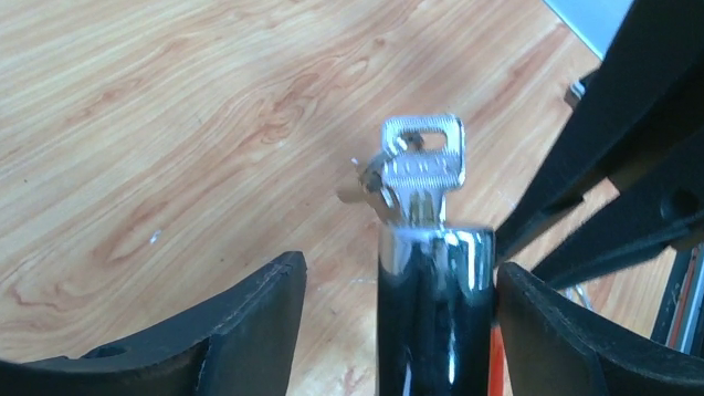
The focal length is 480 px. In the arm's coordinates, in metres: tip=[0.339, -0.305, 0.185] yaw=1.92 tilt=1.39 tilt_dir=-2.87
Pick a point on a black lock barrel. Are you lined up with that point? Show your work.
Black lock barrel: at (435, 325)
Where the gripper would land if lowered vertically: (284, 362)
Gap right in the picture ≈ -0.003 m
Gap up in the picture ≈ -0.026 m, after correcting for the viewing angle (in raw pixels, the point is above the landing spot)
Picture right, in the arm's axes = (cos(yaw), sin(yaw)) = (cos(1.92), sin(1.92)) = (-0.342, 0.940)
Picture up, in the arm's axes = (-sin(yaw), cos(yaw)) = (-0.940, -0.342)
Move = gap right × picture right + gap up × picture up = -0.003 × (-0.342, 0.940) + (-0.026) × (-0.940, -0.342) = (0.025, 0.006) m
New position = tip + move = (0.339, -0.305) + (0.025, 0.006) = (0.364, -0.299) m
Length of the move = √(0.025² + 0.006²) = 0.026 m
Lined up (within 0.02 m)? 0.026 ≥ 0.02, so no
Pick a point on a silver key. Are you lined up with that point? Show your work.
Silver key: at (424, 166)
Where the gripper would land if lowered vertically: (284, 362)
Gap right in the picture ≈ -0.013 m, after correcting for the viewing angle (in raw pixels, the point is right of the landing spot)
Gap up in the picture ≈ 0.008 m
Picture right, in the arm's axes = (cos(yaw), sin(yaw)) = (cos(1.92), sin(1.92)) = (-0.342, 0.940)
Picture up, in the arm's axes = (-sin(yaw), cos(yaw)) = (-0.940, -0.342)
Move = gap right × picture right + gap up × picture up = -0.013 × (-0.342, 0.940) + 0.008 × (-0.940, -0.342) = (-0.003, -0.015) m
New position = tip + move = (0.339, -0.305) + (-0.003, -0.015) = (0.336, -0.320) m
Length of the move = √((-0.003)² + (-0.015)²) = 0.015 m
Lined up (within 0.02 m)? 0.015 < 0.02, so yes
